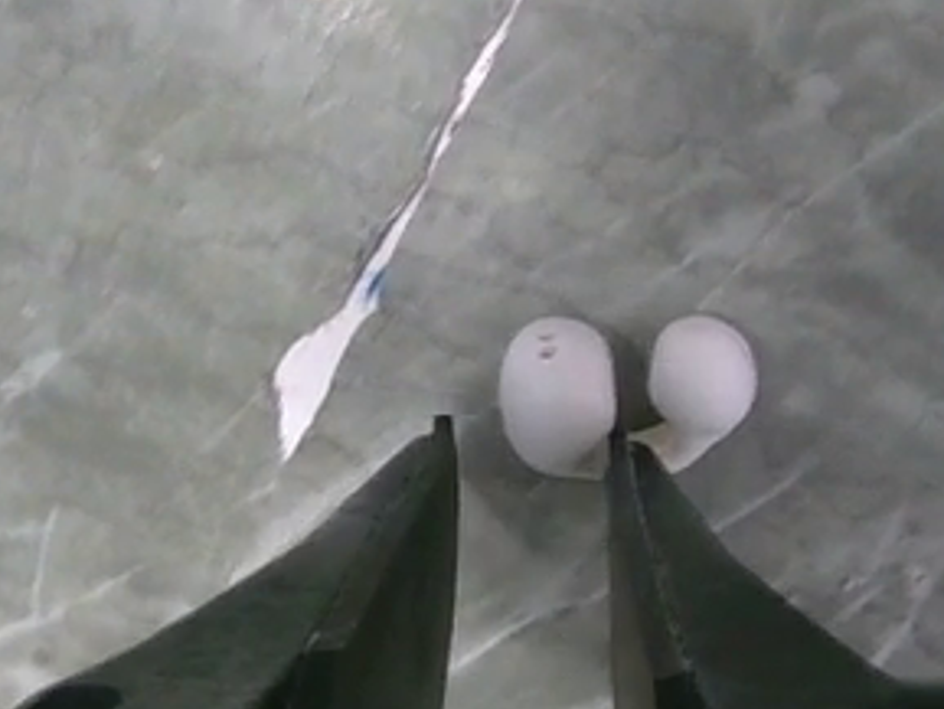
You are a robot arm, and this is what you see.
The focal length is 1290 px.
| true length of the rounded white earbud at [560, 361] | 0.7 inches |
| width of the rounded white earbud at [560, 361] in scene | 0.5 inches |
